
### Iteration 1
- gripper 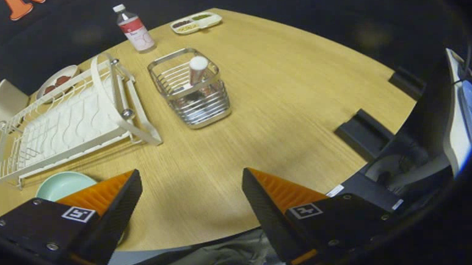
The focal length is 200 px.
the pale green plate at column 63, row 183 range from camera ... 9.3in
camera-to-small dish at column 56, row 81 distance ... 17.2in
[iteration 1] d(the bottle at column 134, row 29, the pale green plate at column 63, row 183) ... 17.0in
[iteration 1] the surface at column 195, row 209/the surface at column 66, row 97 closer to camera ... The surface at column 195, row 209

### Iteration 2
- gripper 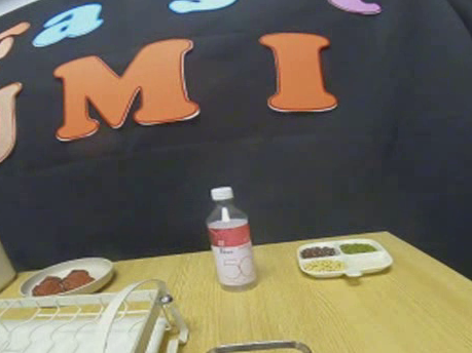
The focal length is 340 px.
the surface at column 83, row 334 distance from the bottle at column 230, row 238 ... 10.2in
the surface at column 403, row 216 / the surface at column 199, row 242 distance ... 19.5in

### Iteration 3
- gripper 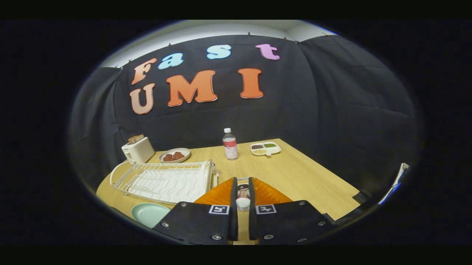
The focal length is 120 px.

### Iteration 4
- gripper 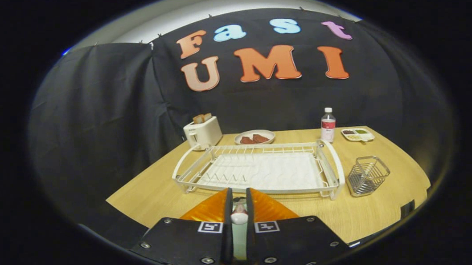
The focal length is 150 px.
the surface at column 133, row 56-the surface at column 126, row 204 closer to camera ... The surface at column 126, row 204
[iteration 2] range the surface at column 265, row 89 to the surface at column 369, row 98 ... 9.1in
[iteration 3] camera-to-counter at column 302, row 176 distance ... 15.5in
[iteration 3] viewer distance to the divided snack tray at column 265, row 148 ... 25.7in
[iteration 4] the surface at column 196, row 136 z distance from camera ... 26.7in
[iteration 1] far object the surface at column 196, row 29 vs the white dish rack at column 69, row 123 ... The surface at column 196, row 29
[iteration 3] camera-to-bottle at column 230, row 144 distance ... 21.5in
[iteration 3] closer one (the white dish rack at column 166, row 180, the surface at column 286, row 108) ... The white dish rack at column 166, row 180
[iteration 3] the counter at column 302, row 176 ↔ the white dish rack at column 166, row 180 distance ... 21.6in
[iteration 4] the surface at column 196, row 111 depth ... 40.3in
